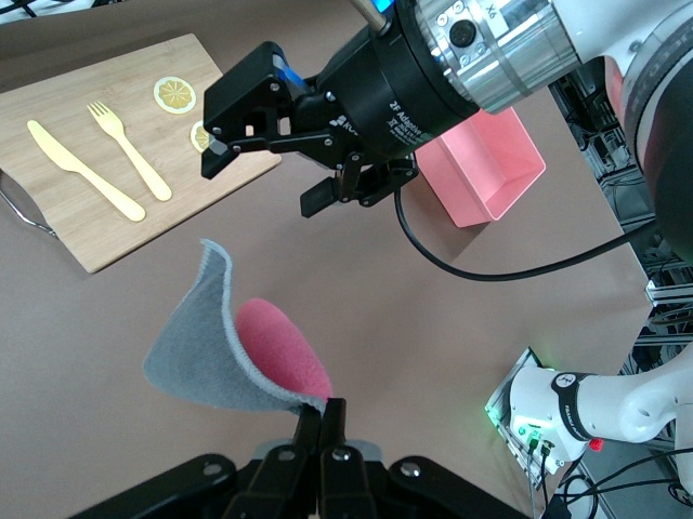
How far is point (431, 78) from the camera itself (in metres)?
0.28

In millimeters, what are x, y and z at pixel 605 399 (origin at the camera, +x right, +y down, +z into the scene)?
(428, 227, 695)

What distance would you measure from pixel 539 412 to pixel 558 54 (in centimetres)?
72.7

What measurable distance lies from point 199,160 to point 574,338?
36.89 inches

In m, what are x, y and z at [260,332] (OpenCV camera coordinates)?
(-0.042, 0.032, 0.195)

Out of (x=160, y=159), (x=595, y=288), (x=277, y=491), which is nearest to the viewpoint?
(x=277, y=491)

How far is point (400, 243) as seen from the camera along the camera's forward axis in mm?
806

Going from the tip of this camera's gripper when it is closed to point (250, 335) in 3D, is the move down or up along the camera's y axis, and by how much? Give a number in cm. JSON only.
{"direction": "up", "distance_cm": 2.9}

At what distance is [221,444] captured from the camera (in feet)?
1.91

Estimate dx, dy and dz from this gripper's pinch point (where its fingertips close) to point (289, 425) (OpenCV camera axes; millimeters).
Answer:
(-81, 183, 472)

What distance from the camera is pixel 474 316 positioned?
87.1 centimetres

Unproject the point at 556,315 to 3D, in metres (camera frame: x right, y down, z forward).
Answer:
(0.496, 0.123, 1.005)

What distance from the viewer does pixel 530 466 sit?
0.86 meters

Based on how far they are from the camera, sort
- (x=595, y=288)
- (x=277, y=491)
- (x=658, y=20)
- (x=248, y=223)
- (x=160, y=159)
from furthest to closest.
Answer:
(x=595, y=288), (x=248, y=223), (x=160, y=159), (x=658, y=20), (x=277, y=491)

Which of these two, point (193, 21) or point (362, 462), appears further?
point (193, 21)

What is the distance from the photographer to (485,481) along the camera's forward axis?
2.644ft

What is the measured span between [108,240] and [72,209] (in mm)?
57

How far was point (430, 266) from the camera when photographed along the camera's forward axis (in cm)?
83.4

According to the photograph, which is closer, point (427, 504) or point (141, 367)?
point (427, 504)

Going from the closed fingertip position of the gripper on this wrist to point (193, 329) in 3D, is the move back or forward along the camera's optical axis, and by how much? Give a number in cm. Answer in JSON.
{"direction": "forward", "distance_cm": 3.2}

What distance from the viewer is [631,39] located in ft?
0.74

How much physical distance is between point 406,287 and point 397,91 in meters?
0.54

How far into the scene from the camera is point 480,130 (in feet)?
3.15

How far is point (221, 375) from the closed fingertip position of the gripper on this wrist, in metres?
0.05

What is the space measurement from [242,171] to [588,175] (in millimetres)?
1017

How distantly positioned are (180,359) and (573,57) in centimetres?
27.3
